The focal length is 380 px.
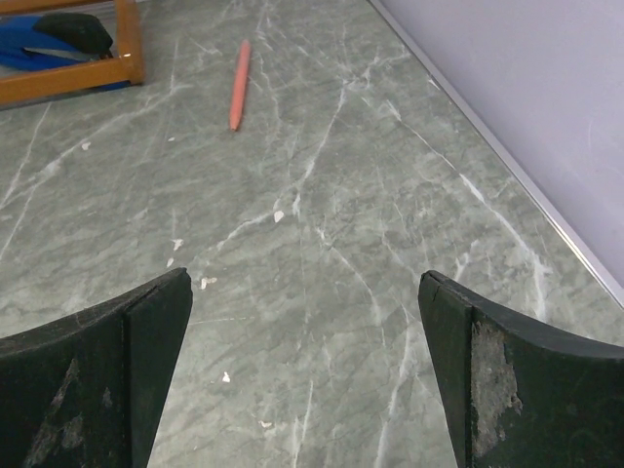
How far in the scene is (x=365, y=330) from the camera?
24.7cm

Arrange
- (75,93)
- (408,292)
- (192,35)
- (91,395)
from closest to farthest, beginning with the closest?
1. (91,395)
2. (408,292)
3. (75,93)
4. (192,35)

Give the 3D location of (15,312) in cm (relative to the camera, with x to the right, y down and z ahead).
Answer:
(-20.4, 5.5, 25.4)

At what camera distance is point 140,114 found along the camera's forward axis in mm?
365

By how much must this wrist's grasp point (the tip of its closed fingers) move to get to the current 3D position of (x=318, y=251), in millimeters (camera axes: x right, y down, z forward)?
(2, -2, 131)

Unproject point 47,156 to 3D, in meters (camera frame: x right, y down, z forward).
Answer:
(-0.240, -0.066, 0.335)

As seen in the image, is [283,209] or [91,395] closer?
[91,395]

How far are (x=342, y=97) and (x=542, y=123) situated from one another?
0.599ft

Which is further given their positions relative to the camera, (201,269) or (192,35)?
(192,35)

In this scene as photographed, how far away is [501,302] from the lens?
257 mm

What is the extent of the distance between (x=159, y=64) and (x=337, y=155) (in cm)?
23.3

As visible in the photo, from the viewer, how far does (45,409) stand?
0.070 meters

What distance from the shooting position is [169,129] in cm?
35.3

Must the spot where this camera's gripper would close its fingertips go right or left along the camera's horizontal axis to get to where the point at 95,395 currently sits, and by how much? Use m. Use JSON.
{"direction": "left", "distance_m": 0.048}

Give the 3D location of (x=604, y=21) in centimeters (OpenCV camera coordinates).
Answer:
(19.7, -14.5, 26.3)

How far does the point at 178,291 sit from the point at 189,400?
12.0cm

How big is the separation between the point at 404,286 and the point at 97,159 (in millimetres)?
281

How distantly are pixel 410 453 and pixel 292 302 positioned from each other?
0.369 ft

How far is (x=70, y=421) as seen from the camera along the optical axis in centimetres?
7.7

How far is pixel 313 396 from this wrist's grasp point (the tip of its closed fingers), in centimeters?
11.0

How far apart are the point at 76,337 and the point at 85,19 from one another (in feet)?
1.244

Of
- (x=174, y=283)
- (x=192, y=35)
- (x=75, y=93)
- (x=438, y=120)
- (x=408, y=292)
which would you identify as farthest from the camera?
(x=192, y=35)

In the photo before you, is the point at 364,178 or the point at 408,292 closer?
the point at 408,292

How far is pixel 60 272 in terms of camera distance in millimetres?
271

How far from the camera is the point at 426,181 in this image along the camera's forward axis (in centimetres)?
31.7

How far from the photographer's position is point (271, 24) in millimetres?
455

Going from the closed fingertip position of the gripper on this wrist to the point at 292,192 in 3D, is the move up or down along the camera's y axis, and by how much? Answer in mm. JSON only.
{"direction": "up", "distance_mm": 48}
